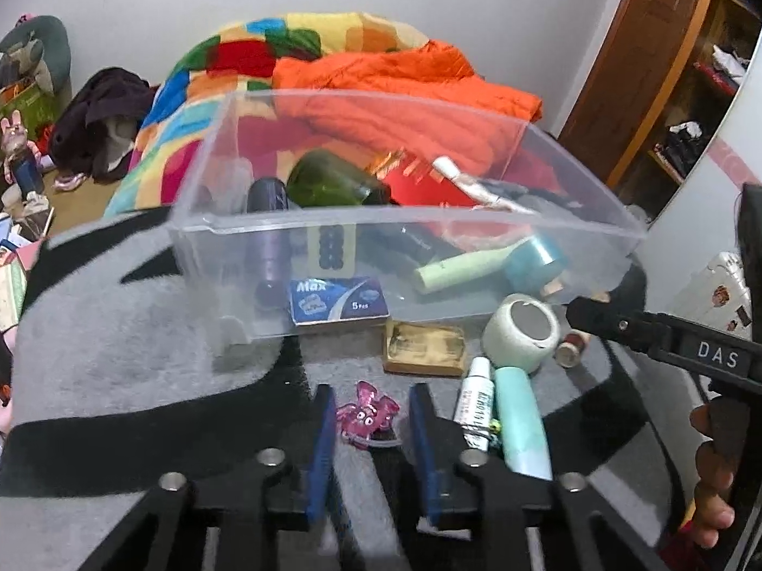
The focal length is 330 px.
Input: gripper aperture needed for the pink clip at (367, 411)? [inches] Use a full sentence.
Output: To grasp the pink clip at (367, 411), the gripper must open about 1.1 in.
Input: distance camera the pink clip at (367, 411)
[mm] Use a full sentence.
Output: Looking through the camera, the pink clip at (367, 411) is about 136 mm away.
